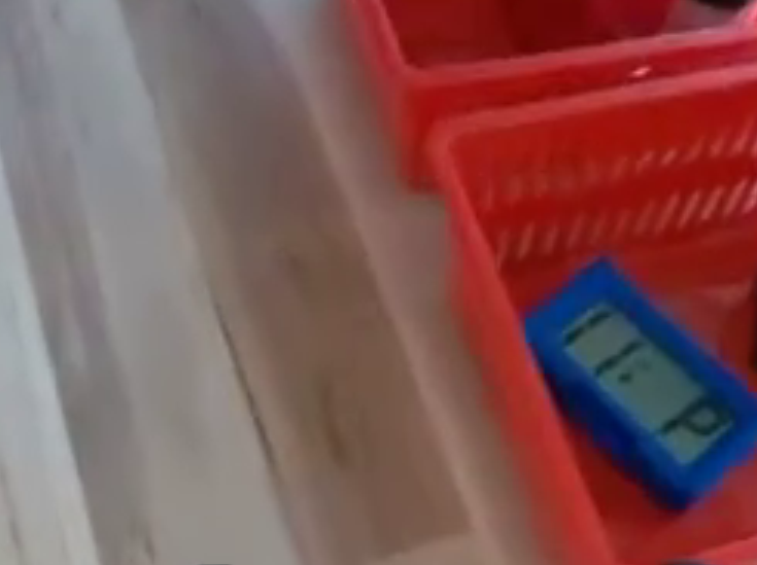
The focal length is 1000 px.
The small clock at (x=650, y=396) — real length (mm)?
It measures roughly 62mm.
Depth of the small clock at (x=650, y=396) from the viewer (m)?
0.251m from the camera.
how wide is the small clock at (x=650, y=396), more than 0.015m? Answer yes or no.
yes
